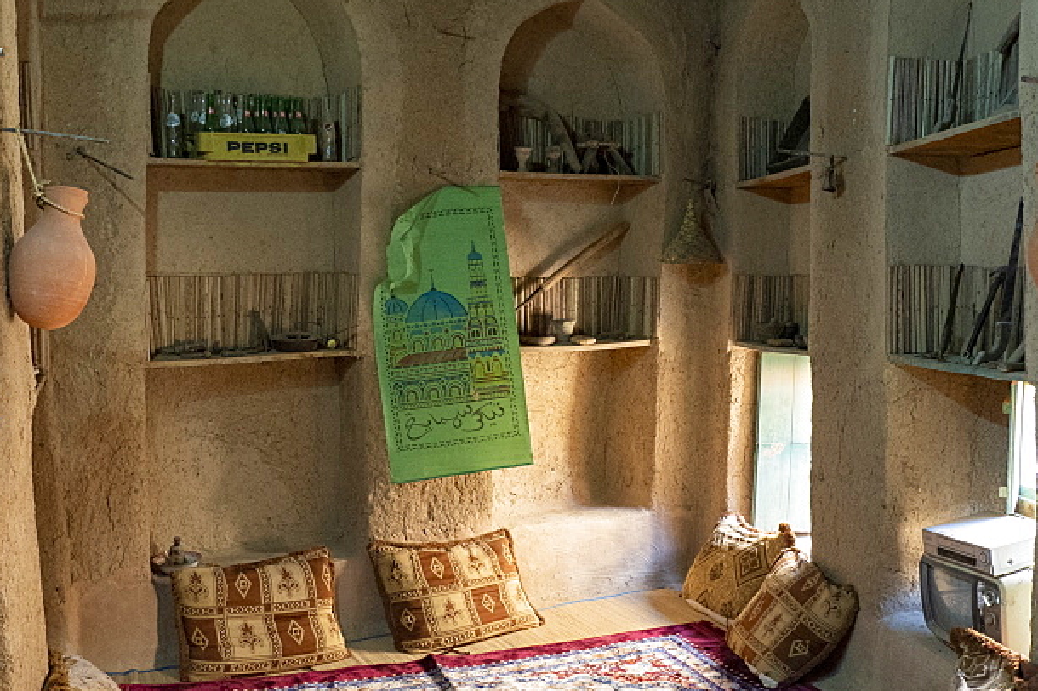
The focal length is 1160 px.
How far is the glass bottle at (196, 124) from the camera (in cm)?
533.6
